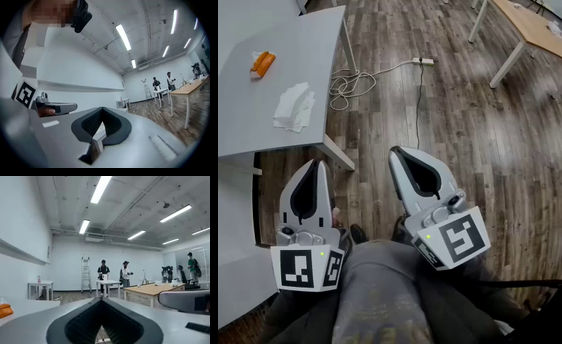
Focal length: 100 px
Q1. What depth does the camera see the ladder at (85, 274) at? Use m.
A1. The depth at the ladder at (85, 274) is 5.19 meters.

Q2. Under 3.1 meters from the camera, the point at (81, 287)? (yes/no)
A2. no

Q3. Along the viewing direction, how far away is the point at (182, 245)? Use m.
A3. The point at (182, 245) lies at roughly 5.95 meters from the camera.

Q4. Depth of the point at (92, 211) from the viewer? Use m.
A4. Relative to the camera, the point at (92, 211) sits at a depth of 3.47 meters.

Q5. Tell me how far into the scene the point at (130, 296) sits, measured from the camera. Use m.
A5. Looking through the camera, the point at (130, 296) is about 3.58 meters away.

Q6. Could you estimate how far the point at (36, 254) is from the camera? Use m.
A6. The depth of the point at (36, 254) is 2.42 meters.

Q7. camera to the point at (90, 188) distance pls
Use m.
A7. Measured from the camera, the point at (90, 188) is 2.31 meters away.

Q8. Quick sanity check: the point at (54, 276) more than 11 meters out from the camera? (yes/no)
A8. no

